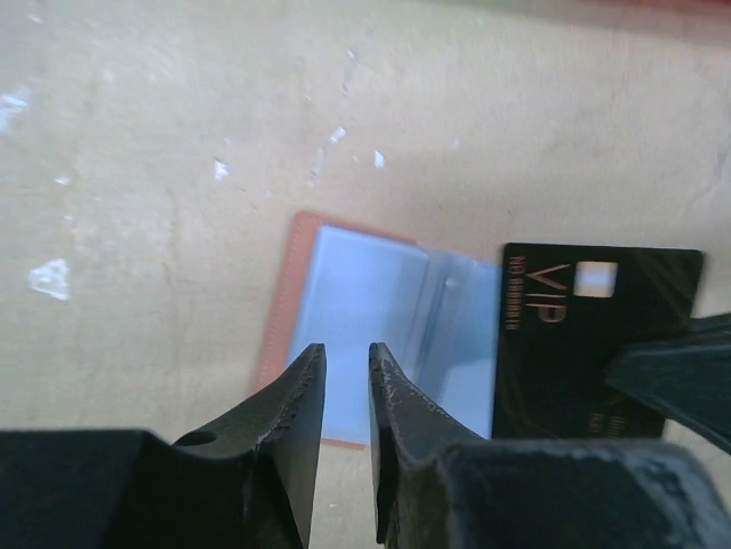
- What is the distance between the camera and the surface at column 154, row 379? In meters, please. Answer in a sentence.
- From where the picture was taken, the surface at column 154, row 379 is about 0.198 m away.
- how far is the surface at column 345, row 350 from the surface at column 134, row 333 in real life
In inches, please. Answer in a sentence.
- Taking depth into account, the surface at column 134, row 333 and the surface at column 345, row 350 are 3.7 in apart.
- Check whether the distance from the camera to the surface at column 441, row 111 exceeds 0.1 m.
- yes
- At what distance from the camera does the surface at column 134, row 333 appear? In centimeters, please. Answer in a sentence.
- Seen from the camera, the surface at column 134, row 333 lies at a depth of 19.5 cm.
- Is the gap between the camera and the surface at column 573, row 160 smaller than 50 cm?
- yes
